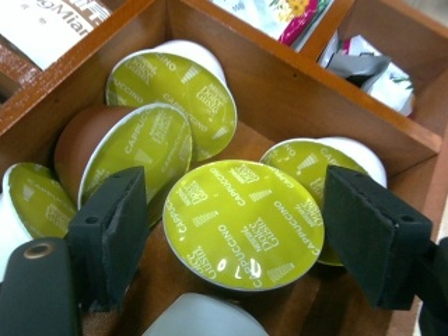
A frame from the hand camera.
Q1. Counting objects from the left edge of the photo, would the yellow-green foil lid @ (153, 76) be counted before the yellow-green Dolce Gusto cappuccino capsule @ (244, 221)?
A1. Yes.

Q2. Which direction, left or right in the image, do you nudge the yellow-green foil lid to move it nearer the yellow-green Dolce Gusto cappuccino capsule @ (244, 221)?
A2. Right.

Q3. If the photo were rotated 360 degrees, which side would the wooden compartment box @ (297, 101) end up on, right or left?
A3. Right.

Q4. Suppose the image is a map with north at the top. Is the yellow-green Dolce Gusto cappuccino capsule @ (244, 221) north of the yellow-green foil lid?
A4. No.

